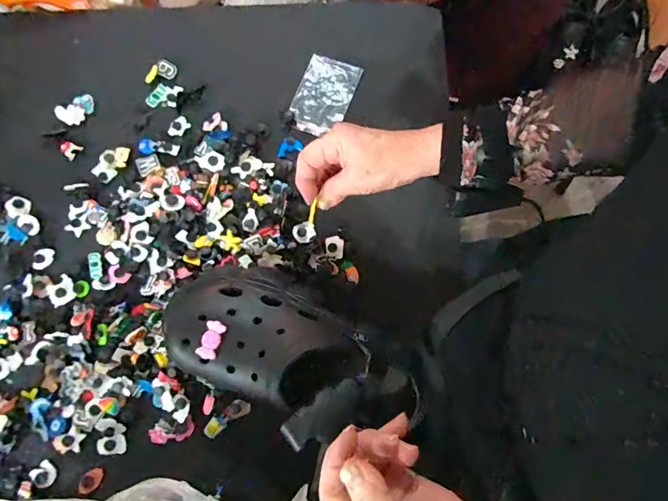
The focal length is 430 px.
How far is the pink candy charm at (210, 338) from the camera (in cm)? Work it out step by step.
Opposite edges: (218, 320), (203, 360)
Physical span ≈ 4.0 cm
Apparent span = √((218 − 203)² + (360 − 320)²) = 43 px
Depth = focal length × physical span ÷ apparent span = 430 × 4.0 ÷ 43 = 40.0 cm
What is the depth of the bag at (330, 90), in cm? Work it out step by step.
Opposite edges: (337, 60), (306, 133)
Physical span ≈ 10.3 cm
Apparent span = √((337 − 306)² + (133 − 60)²) = 79 px
Depth = focal length × physical span ÷ apparent span = 430 × 10.3 ÷ 79 = 56.1 cm
